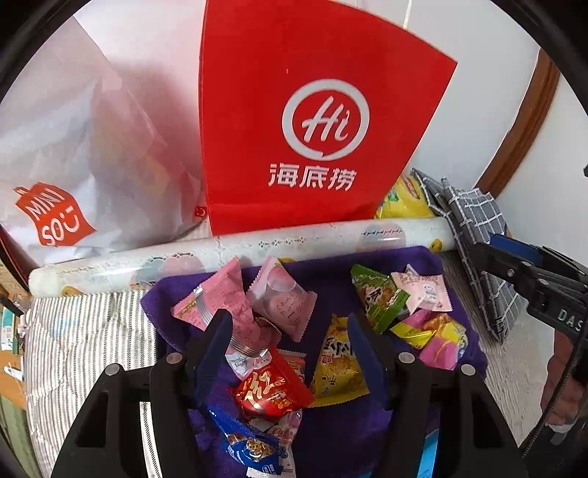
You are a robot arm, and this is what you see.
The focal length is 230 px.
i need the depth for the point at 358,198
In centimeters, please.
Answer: It's about 26.2 centimeters away.
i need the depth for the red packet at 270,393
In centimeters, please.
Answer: It's about 13.3 centimeters away.
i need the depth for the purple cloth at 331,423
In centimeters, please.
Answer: It's about 16.0 centimeters away.
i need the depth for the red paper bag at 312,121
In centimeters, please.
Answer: It's about 17.6 centimeters away.
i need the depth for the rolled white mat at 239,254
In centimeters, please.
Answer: It's about 21.1 centimeters away.
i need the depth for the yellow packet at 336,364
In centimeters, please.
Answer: It's about 16.5 centimeters away.
